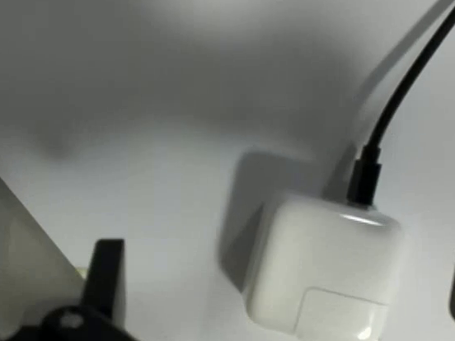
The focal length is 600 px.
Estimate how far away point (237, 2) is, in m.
0.215
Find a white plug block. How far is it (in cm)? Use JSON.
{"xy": [325, 261], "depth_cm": 19.6}
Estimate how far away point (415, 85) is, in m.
0.215
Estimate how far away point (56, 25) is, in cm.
22.0
